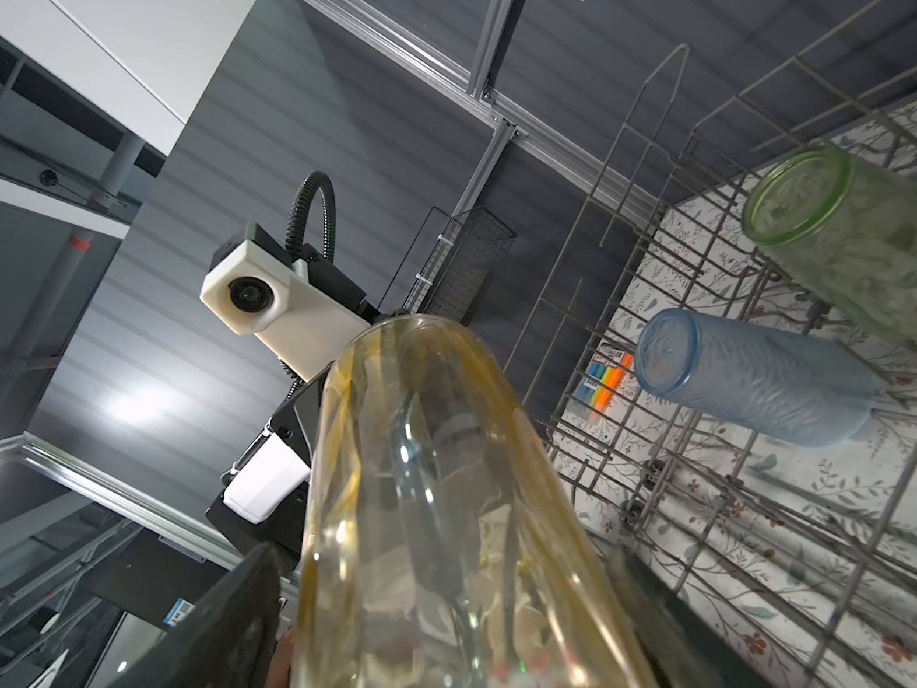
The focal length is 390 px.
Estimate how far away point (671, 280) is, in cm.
66.5
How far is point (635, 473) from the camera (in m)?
0.519
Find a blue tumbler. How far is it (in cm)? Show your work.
Pixel: (778, 383)
Endpoints: (742, 425), (767, 328)
Size in pixels = √((767 - 742)² + (425 - 328)²) = 100 px
Real size ≈ 7.1 cm
Depth = focal length × real size / size in pixels = 390 × 7.1 / 100 = 27.7 cm
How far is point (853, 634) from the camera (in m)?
0.264
